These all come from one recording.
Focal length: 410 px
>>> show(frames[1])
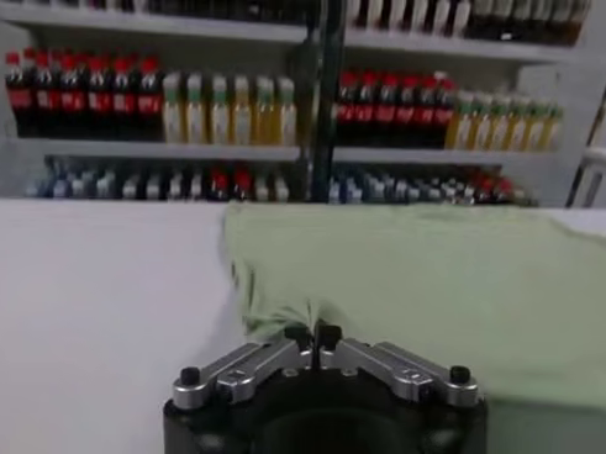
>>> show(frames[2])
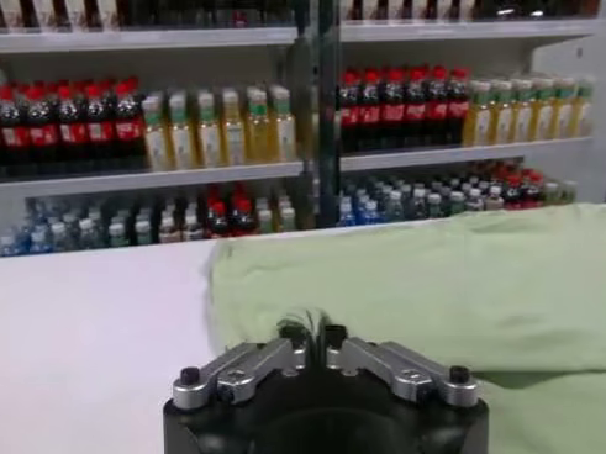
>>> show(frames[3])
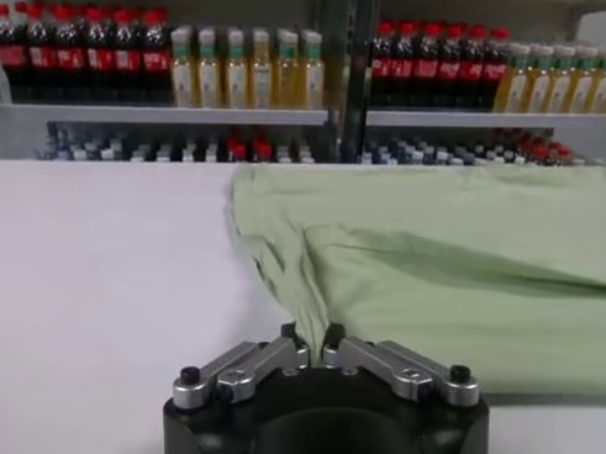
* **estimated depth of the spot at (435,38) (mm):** 1188
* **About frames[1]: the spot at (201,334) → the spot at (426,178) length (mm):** 1470
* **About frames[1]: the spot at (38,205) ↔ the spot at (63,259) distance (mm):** 166
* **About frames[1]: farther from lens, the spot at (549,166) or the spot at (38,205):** spot at (549,166)
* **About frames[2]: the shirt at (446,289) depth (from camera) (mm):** 374
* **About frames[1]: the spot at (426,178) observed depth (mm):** 1676
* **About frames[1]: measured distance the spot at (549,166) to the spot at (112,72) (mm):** 1585
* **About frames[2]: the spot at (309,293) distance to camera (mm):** 372
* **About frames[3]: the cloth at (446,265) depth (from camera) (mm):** 331
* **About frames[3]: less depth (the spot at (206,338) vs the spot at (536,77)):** spot at (206,338)
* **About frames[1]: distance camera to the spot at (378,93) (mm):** 1374
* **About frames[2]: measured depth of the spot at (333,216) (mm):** 1182
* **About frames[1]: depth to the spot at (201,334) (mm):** 362
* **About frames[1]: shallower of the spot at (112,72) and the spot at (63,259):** spot at (63,259)
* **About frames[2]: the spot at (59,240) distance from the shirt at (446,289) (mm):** 1102
